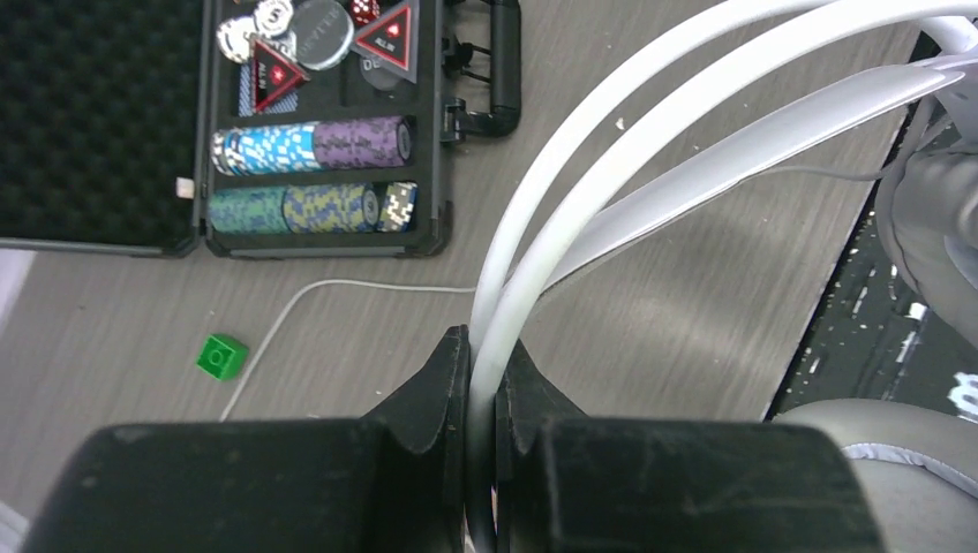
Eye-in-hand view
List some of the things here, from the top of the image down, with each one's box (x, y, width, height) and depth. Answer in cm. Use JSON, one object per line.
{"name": "black poker chip case", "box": [0, 0, 521, 259], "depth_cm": 40.9}
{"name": "red triangular plaque", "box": [356, 3, 57, 67], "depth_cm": 40.3}
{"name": "white poker chip", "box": [217, 16, 40, 47], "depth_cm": 42.7}
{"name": "red triangular plaque", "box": [251, 37, 58, 76], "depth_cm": 41.3}
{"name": "poker chip stack", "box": [211, 116, 201, 60], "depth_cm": 37.9}
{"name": "poker chip stack", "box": [377, 182, 40, 51], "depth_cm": 37.7}
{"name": "poker chip stack", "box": [283, 183, 96, 51], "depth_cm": 38.4}
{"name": "poker chip stack", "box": [208, 187, 81, 48], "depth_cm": 39.7}
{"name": "green cube", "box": [196, 334, 53, 47], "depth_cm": 44.8}

